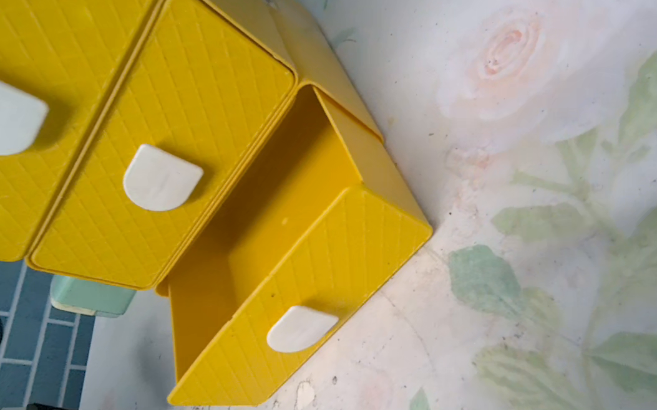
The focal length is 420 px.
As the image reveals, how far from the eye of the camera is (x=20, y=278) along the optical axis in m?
0.702

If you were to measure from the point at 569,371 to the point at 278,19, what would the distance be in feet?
0.874

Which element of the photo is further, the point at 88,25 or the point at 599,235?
the point at 88,25

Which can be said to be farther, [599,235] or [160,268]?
[160,268]

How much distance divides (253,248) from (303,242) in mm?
167

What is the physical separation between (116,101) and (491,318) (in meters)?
0.211

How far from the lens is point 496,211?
0.701 ft

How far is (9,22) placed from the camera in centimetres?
19.8

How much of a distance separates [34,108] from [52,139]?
0.88 inches

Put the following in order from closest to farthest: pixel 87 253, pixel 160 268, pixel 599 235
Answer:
1. pixel 599 235
2. pixel 87 253
3. pixel 160 268

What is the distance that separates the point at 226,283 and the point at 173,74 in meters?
0.185

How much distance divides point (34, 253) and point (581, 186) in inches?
12.06

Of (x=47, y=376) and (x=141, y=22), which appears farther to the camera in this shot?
(x=47, y=376)

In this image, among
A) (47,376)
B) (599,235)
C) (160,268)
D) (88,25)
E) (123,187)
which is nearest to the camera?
(599,235)

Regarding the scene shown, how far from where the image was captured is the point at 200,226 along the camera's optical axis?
0.292 meters

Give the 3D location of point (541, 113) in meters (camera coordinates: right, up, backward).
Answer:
(0.113, 0.044, -0.214)

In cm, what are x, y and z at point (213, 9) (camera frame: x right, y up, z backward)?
(-5.2, 8.4, -21.8)

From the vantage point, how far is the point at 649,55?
18.3 centimetres

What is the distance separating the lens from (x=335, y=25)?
1.316 feet

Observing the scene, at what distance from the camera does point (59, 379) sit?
67.0 cm

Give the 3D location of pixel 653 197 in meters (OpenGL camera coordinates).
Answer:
(0.136, 0.003, -0.161)

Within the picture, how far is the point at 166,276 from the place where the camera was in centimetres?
33.2

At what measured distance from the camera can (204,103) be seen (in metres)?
0.242
